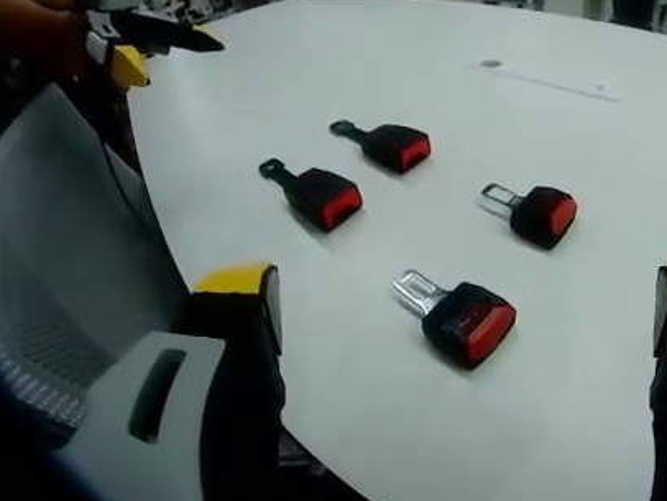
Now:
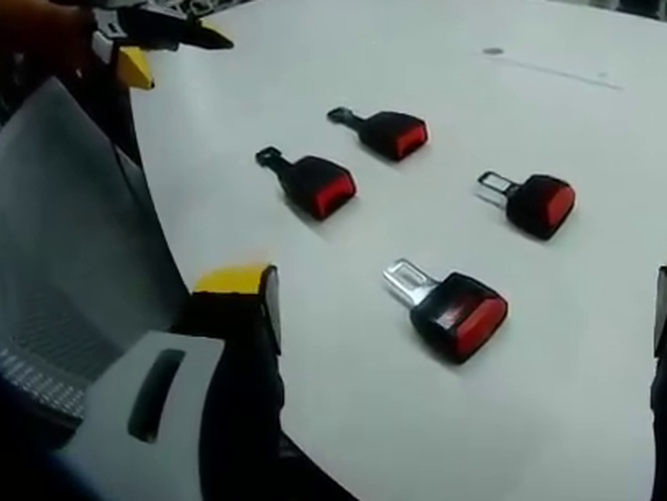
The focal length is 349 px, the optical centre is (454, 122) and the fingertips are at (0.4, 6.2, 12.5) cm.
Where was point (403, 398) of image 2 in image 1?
[415, 404]
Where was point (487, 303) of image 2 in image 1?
[496, 311]
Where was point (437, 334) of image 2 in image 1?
[448, 341]
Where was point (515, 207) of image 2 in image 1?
[519, 218]
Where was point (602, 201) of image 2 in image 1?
[601, 209]
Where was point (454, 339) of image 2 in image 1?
[465, 346]
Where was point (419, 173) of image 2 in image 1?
[423, 185]
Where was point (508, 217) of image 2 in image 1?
[512, 228]
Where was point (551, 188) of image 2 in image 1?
[553, 199]
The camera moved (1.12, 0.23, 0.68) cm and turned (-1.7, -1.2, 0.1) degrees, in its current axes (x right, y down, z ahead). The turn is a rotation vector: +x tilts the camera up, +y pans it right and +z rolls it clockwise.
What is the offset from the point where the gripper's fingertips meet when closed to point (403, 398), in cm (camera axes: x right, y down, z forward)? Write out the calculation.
Match in image 1: (415, 404)
Lens distortion: too large to triangulate
Estimated depth ≈ 16.0 cm
Right of the camera ≈ -3.1 cm
Down from the camera ≈ 16.7 cm
From the fingertips = (right, down, depth) - fingertips = (-3.1, 16.7, 16.0) - (0.4, 6.2, 12.5) = (-3.5, 10.5, 3.5) cm
Between the fingers? no
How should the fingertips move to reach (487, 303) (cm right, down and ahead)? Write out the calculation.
Match in image 1: (496, 311)
Lens distortion: too large to triangulate
Estimated depth ≈ 19.6 cm
Right of the camera ≈ 2.0 cm
Down from the camera ≈ 11.3 cm
From the fingertips = (right, down, depth) - fingertips = (2.0, 11.3, 19.6) - (0.4, 6.2, 12.5) = (1.6, 5.1, 7.1) cm
Between the fingers? no
